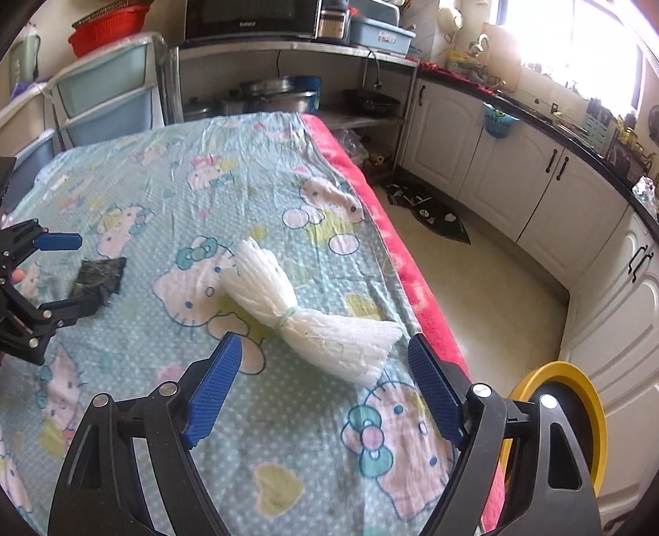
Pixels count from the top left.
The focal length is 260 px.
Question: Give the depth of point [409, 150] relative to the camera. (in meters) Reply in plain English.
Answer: Seen from the camera, point [409, 150] lies at a depth of 1.367 meters.

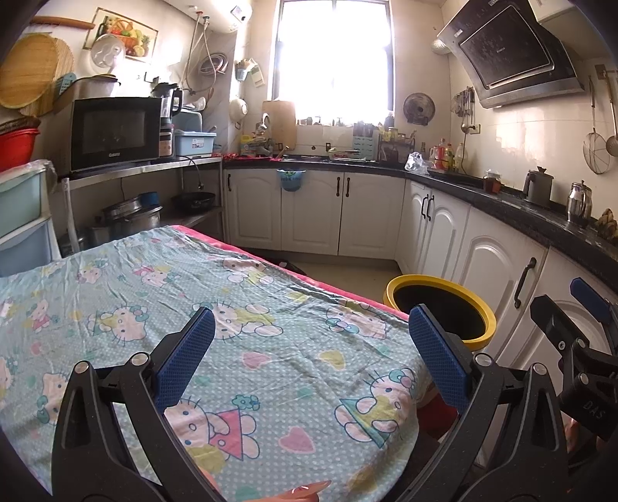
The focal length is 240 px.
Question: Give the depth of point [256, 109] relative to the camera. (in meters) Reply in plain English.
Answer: Seen from the camera, point [256, 109] lies at a depth of 1.848 meters.

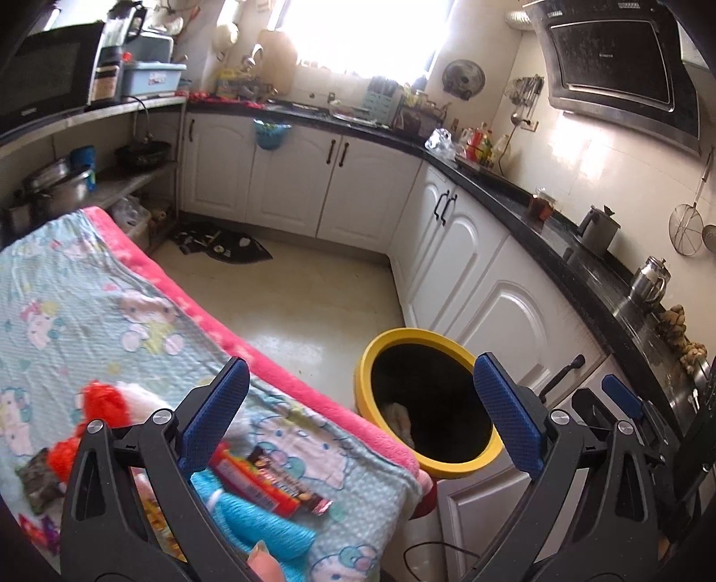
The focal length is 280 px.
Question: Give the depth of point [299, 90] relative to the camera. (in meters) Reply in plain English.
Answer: Seen from the camera, point [299, 90] lies at a depth of 1.447 meters.

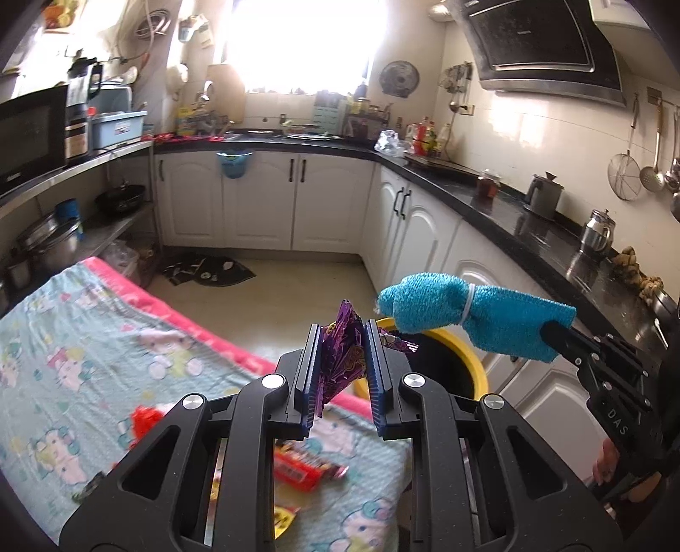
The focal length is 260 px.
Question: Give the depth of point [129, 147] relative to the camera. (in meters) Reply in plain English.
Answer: Seen from the camera, point [129, 147] lies at a depth of 0.835 meters.

